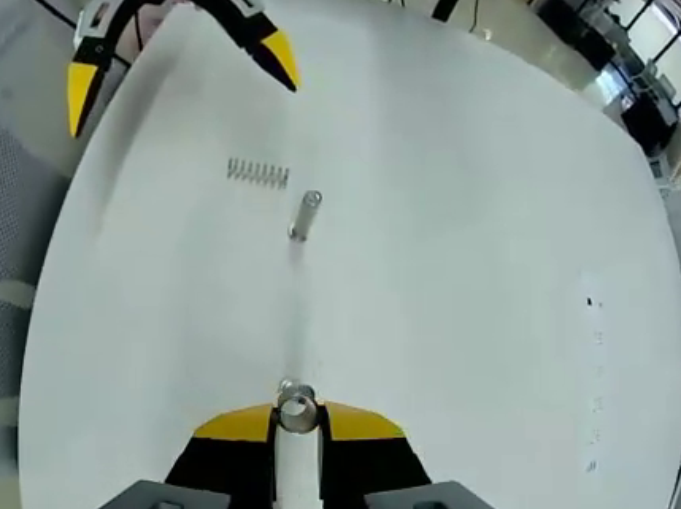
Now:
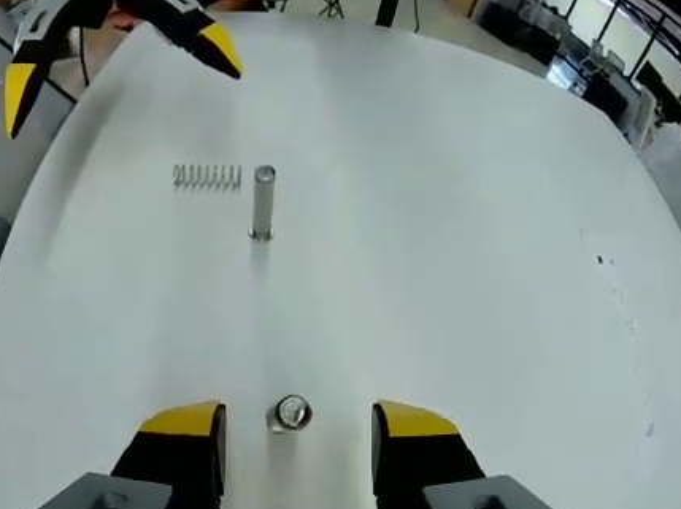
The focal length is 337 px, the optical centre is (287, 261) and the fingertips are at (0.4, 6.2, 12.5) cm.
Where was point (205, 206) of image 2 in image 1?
[249, 199]
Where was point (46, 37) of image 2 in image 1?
[108, 34]
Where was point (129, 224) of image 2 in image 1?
[180, 210]
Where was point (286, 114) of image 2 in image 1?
[335, 116]
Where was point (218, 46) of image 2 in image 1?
[277, 58]
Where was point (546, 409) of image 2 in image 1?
[505, 437]
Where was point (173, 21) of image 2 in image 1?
[236, 22]
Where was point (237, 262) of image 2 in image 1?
[274, 259]
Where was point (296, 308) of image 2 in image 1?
[319, 307]
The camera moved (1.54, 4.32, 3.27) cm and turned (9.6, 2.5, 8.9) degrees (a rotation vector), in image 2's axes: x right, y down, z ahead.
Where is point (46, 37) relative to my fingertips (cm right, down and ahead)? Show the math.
Same point in image 1: (108, 34)
Lens distortion: too large to triangulate
Depth ≈ 13.8 cm
Right of the camera ≈ -15.6 cm
Down from the camera ≈ -14.5 cm
Offset = (right, down, depth) − fingertips = (-15.6, -14.5, 13.8) − (0.4, 6.2, 12.5) = (-16.0, -20.7, 1.3) cm
Between the fingers? no
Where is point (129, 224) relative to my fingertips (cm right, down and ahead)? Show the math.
Same point in image 1: (180, 210)
Lens distortion: large, but it mostly cancels out here
Without the rotation = (180, 210) rotated by (-9.6, -2.5, -8.9) degrees = (162, 285)
Shift in y = 285 − 224 = 61 px
Pixels from centre = 285 − 261 = 24 px
Depth = (focal length × move down − pixels from centre × move ahead) ÷ shift = (337 × 4.32 − 24 × 3.27) ÷ 61 = (1455.84 − 78.48) ÷ 61 = 1377.36 ÷ 61 = 22.6 cm
Right of the camera ≈ -11.5 cm
Down from the camera ≈ -2.7 cm
Offset = (right, down, depth) − fingertips = (-11.5, -2.7, 22.6) − (0.4, 6.2, 12.5) = (-11.9, -8.9, 10.1) cm
Between the fingers? no
